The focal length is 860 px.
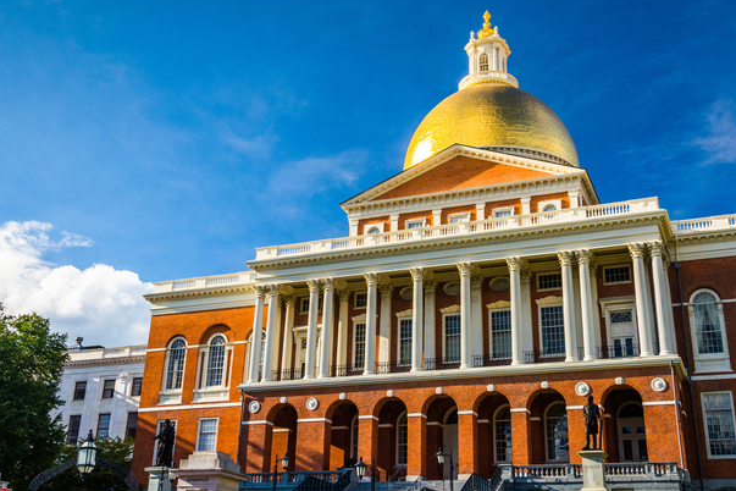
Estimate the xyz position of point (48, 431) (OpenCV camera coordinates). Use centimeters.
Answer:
(-1699, 989, 4546)

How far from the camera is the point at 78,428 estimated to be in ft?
228

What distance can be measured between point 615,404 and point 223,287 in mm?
24398

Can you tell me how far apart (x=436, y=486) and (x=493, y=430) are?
7831mm

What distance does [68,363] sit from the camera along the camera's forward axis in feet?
230

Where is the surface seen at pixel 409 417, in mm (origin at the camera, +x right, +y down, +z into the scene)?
(2057, 8520, 42898)

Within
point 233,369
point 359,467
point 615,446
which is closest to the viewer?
point 359,467

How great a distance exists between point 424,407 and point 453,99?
23.0m

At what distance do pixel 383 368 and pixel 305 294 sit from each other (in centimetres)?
739

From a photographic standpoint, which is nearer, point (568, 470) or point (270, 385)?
point (568, 470)

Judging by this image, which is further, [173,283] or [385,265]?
[173,283]

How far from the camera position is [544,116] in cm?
5499

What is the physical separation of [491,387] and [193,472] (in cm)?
2603

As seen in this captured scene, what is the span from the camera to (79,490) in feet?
154

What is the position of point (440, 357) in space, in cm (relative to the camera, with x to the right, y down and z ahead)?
(382, 593, 4586)

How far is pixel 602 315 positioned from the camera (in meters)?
43.7

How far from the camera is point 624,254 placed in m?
43.4

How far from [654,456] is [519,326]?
885cm

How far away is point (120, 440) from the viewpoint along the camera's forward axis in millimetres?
57896

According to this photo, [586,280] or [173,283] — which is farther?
[173,283]

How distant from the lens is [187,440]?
5080 centimetres

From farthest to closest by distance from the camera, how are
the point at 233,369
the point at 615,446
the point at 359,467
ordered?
1. the point at 233,369
2. the point at 615,446
3. the point at 359,467

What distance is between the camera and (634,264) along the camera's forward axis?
41580 millimetres
